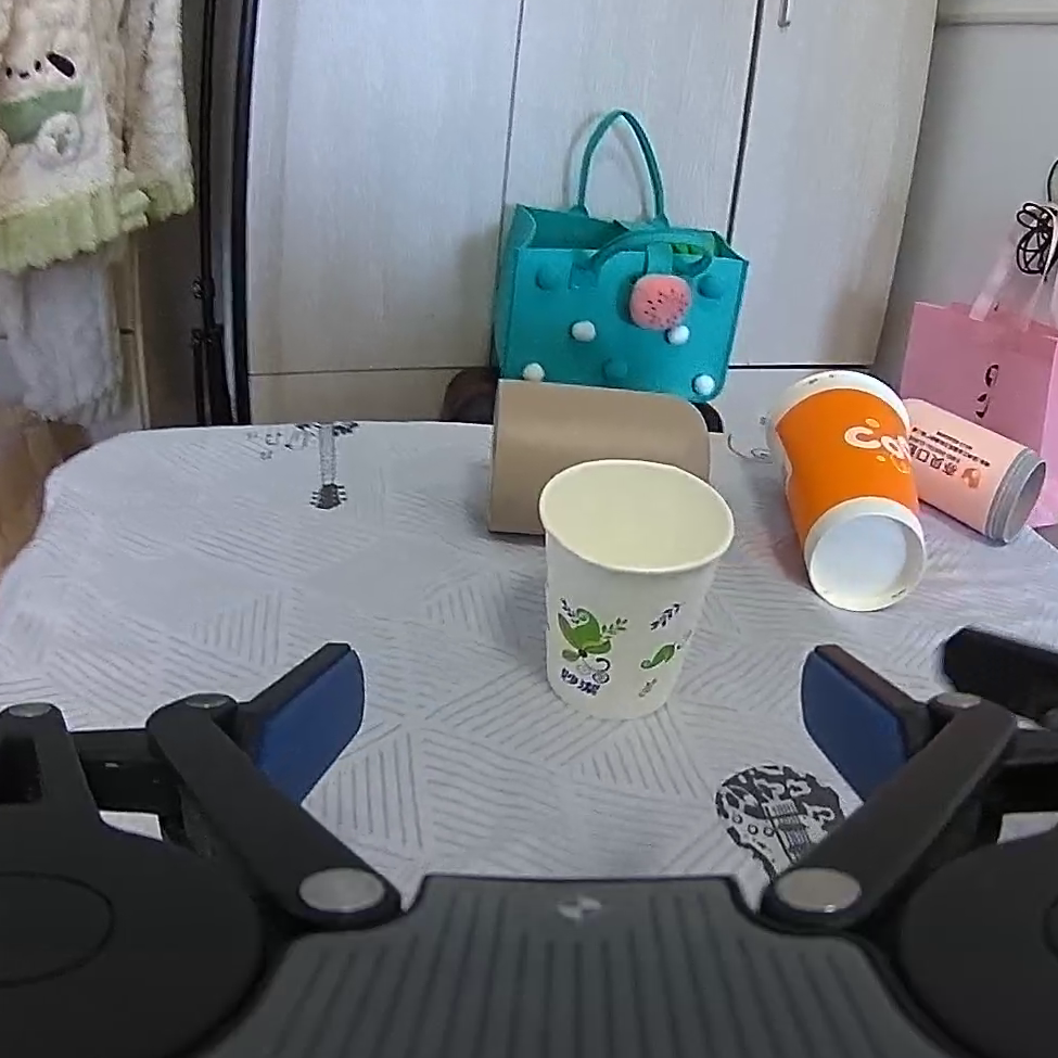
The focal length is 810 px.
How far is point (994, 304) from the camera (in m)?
1.03
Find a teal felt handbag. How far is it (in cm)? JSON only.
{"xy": [591, 304], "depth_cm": 92.0}
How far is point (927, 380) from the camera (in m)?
1.12
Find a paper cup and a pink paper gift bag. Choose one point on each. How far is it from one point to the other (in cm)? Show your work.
Paper cup: at (639, 538), depth ≈ 28.7 cm
Pink paper gift bag: at (1001, 367), depth ≈ 99.8 cm
Difference in the image plane ≈ 58.4 cm
Depth difference = 99.8 − 28.7 = 71.1 cm
Straight-line distance = √(difference in the image plane² + depth difference²) = √(58.4² + 71.1²) = 92.0 cm
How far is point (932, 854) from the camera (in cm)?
6.4
